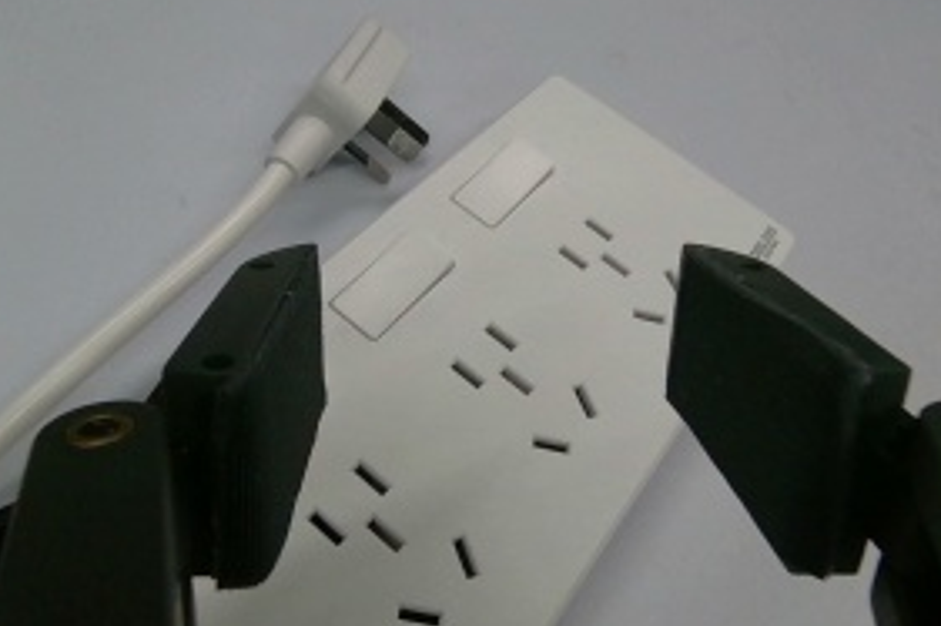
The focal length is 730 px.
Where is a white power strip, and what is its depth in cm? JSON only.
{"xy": [500, 426], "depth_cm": 15.4}
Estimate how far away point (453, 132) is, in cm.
23.1
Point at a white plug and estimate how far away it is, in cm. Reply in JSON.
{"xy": [346, 105], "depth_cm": 18.5}
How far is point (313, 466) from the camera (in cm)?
14.2
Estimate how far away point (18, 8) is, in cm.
22.4
